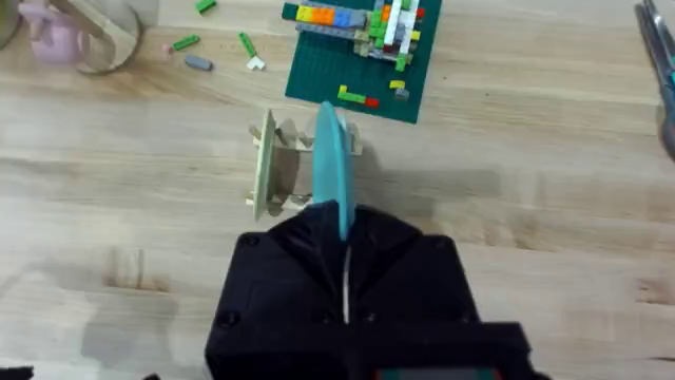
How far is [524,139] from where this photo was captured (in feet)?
1.480

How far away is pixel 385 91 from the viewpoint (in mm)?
456

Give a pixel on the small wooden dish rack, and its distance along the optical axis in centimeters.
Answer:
(264,164), 33.9 centimeters

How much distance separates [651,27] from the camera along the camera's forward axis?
1.490 feet

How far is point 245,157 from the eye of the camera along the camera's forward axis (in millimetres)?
458

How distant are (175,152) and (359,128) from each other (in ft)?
0.725

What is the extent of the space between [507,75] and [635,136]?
162mm

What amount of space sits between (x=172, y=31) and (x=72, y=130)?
0.171 meters

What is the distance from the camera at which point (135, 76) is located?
1.547 feet

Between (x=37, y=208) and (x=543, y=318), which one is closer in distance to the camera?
(x=543, y=318)

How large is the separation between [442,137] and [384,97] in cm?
8.3

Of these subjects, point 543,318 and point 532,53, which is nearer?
point 543,318

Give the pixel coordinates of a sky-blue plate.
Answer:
(335, 174)

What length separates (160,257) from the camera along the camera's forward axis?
449 millimetres

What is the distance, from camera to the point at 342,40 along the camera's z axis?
463 mm

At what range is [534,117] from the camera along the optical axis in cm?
45.3

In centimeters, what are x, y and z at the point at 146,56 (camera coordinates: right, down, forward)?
(-24.1, -15.7, 47.3)

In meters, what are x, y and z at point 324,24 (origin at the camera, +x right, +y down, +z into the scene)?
(-0.018, -0.166, 0.401)
